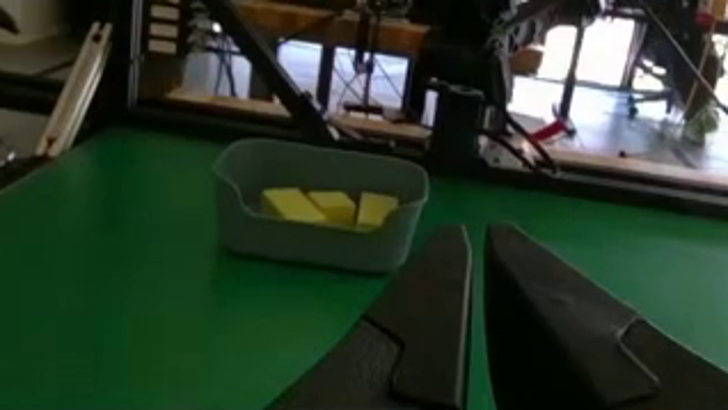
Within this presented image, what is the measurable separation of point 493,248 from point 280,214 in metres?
0.46

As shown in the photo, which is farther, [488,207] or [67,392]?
[488,207]

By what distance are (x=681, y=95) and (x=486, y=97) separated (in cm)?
326.4

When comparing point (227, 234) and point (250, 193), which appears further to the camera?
point (250, 193)

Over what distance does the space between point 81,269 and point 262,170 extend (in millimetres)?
157

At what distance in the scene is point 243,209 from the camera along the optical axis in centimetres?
52.3

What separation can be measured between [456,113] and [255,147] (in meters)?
0.24

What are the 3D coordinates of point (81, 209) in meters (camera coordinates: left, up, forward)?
(0.213, -0.002, 0.588)

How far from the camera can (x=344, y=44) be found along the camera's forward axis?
179.0 cm

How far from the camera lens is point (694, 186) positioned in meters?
0.79

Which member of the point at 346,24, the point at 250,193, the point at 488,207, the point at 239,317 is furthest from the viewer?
the point at 346,24

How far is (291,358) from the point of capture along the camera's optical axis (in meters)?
0.44

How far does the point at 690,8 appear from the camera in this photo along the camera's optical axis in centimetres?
354.4

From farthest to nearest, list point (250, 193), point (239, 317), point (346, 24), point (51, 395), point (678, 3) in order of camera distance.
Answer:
point (678, 3)
point (346, 24)
point (250, 193)
point (239, 317)
point (51, 395)

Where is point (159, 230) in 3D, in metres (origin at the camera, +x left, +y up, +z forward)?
(0.150, -0.017, 0.569)

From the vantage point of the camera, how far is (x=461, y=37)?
714 mm

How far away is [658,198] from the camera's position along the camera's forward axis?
0.75m

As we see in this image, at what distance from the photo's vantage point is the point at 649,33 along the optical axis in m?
3.60

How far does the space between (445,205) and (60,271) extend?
334mm

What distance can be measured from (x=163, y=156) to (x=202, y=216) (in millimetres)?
141

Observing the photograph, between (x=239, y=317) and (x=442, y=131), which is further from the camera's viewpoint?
(x=442, y=131)

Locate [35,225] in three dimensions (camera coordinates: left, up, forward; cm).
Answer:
(23.2, -1.3, 55.3)

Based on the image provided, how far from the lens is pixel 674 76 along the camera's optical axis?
3612 mm
